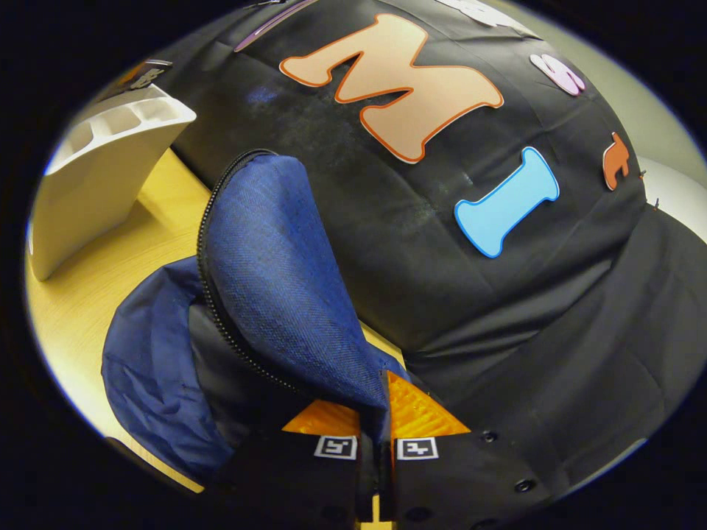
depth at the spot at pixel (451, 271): 48.9 cm.
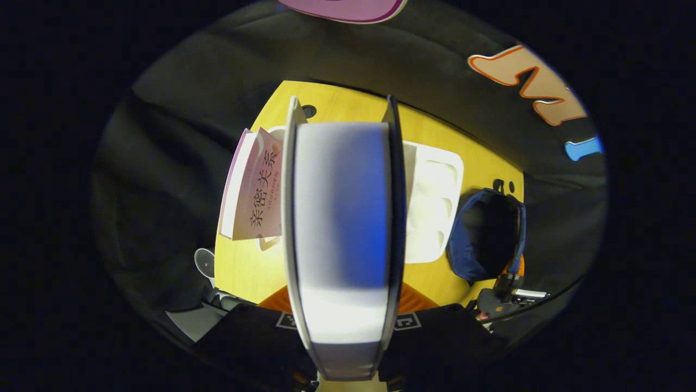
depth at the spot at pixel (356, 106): 42.2 cm.
